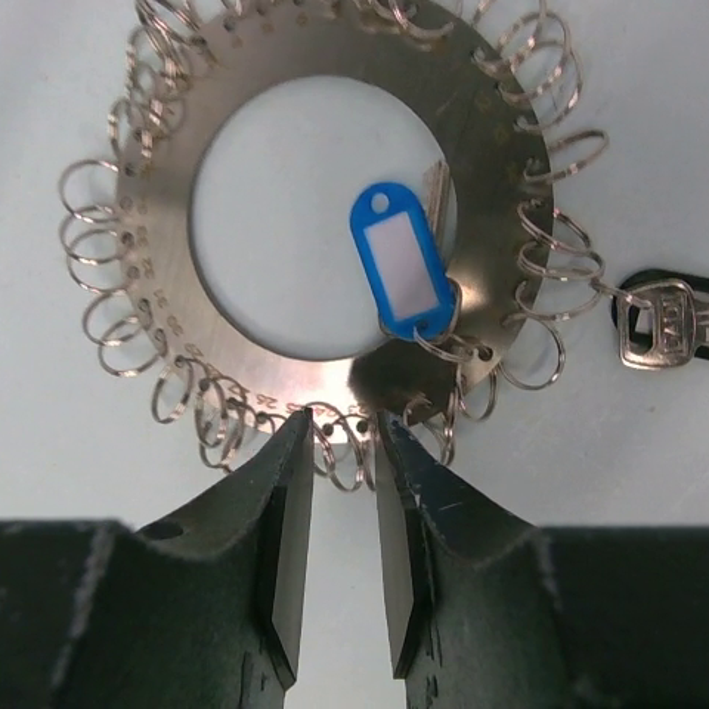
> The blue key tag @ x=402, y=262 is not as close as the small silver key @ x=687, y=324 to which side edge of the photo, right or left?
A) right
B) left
A)
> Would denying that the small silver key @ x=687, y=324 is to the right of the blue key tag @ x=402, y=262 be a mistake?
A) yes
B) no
A)
